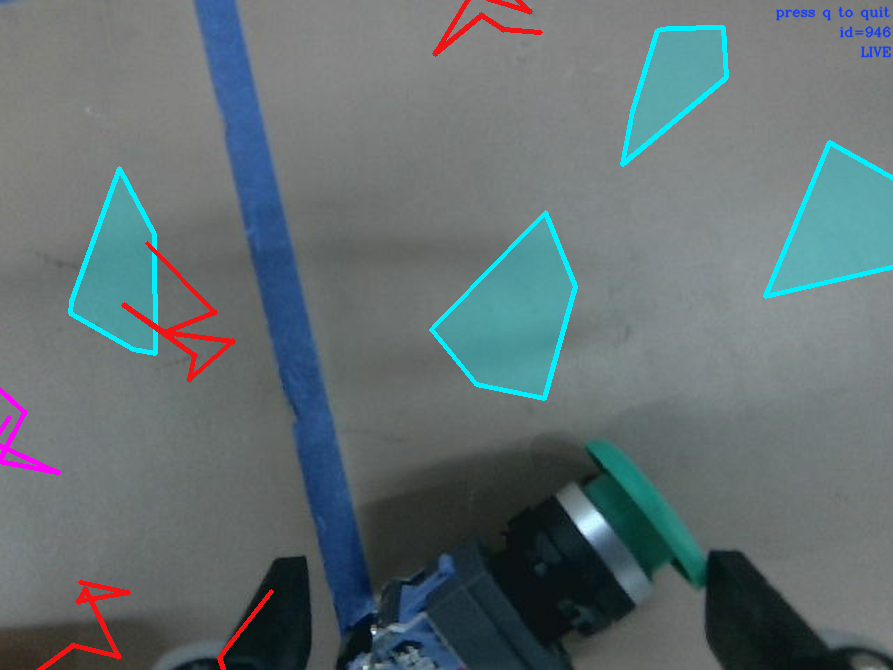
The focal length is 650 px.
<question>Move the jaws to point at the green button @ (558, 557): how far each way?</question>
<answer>Needs 1.2 centimetres to the right and 1.0 centimetres up to point at the green button @ (558, 557).</answer>
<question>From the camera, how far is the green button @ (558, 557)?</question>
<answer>14.4 centimetres.</answer>
